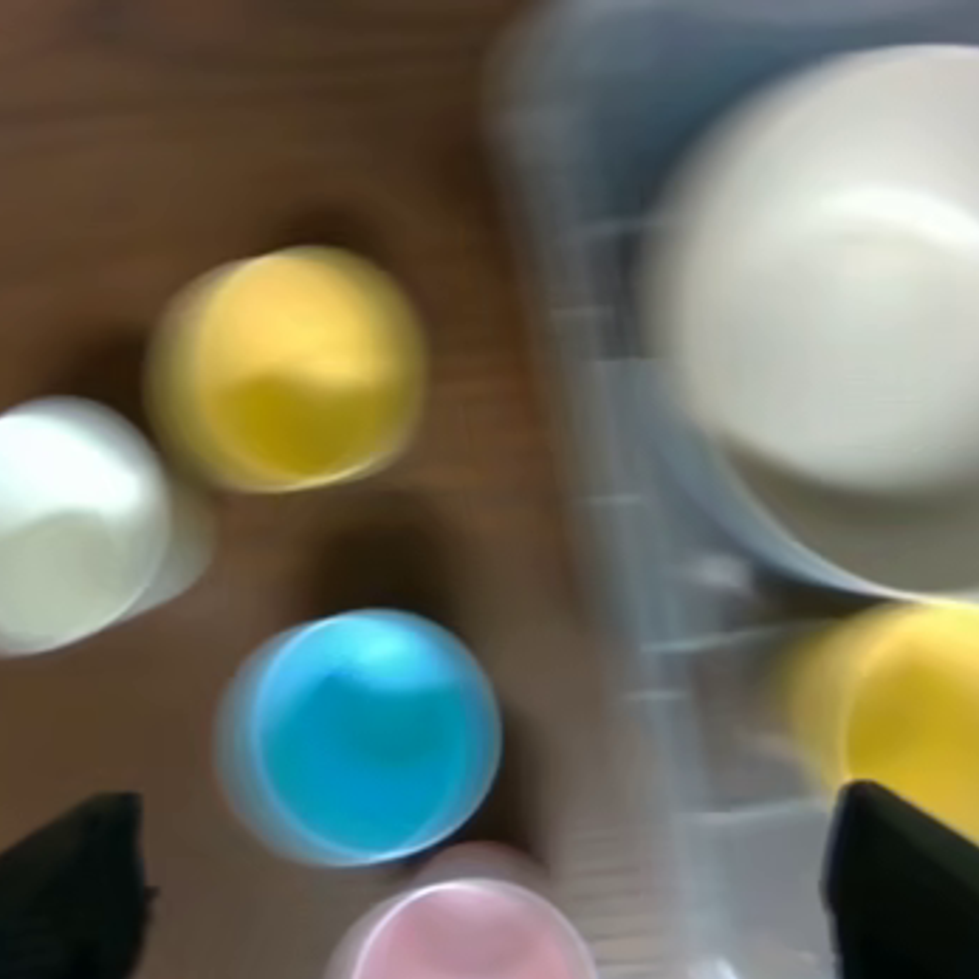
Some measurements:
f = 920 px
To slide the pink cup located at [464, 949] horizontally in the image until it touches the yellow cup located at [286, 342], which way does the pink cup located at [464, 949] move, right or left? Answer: left
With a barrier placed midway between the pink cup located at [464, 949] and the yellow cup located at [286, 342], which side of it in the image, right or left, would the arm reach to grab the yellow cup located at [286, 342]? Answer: left
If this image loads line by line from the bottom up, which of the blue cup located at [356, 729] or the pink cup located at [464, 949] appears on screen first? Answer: the pink cup
